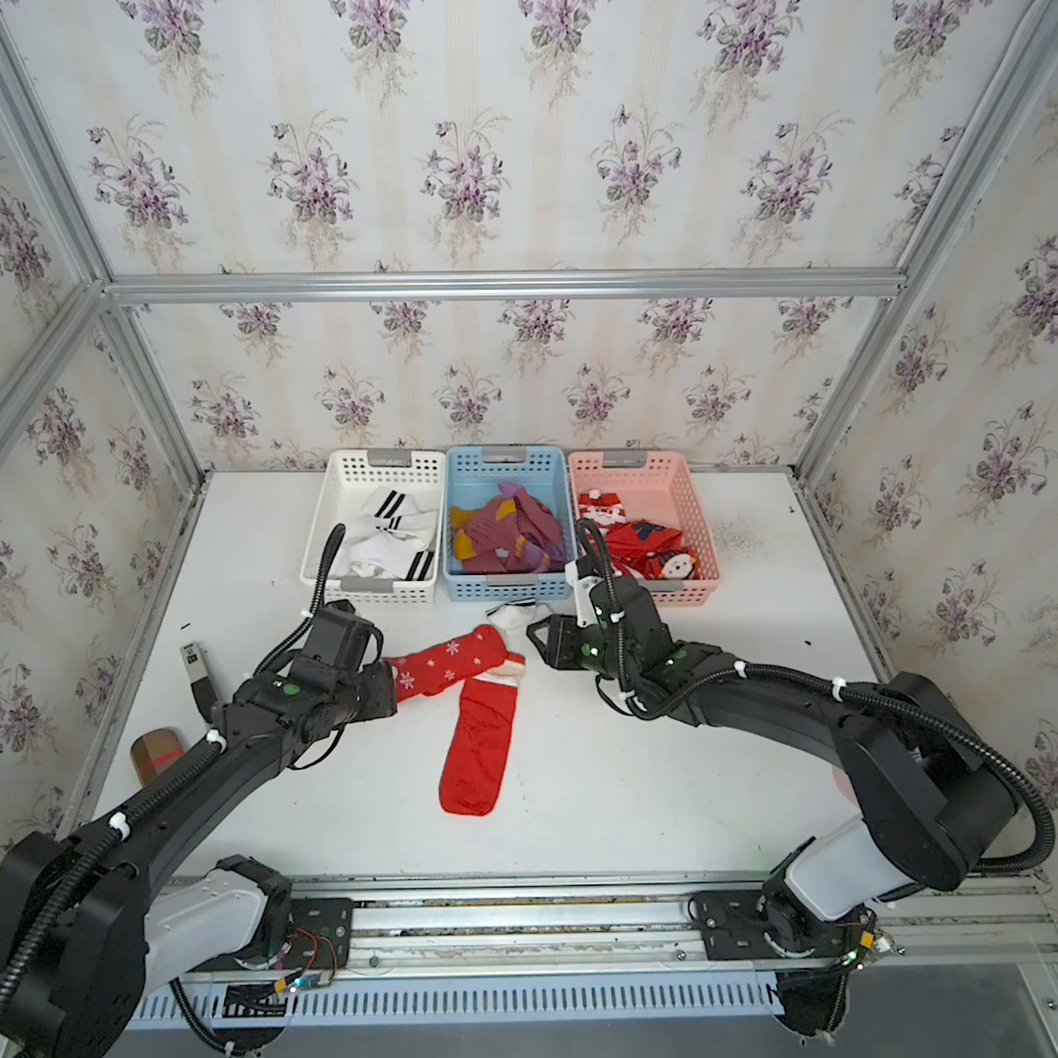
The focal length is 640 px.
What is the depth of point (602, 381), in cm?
113.5
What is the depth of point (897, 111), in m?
0.83
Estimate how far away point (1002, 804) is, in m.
0.45
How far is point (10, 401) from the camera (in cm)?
75.0
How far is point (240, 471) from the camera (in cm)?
123.2
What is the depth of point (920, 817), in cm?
44.3
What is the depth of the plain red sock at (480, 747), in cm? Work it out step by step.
Actual span ≈ 18.6 cm
Opposite edges: (466, 813), (493, 681)
Span in the image = √((493 - 466)² + (813 - 681)²) = 135 px
Depth = focal length × actual span / span in the image = 640 × 18.6 / 135 = 88.2 cm
